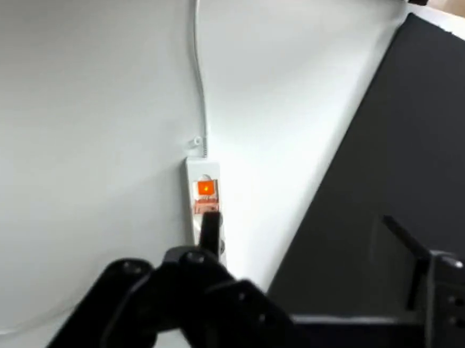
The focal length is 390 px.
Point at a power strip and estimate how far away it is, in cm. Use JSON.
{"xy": [203, 169], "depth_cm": 53.1}
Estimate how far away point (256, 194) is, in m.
0.572
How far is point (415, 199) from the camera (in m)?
0.579
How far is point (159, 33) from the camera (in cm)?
49.4
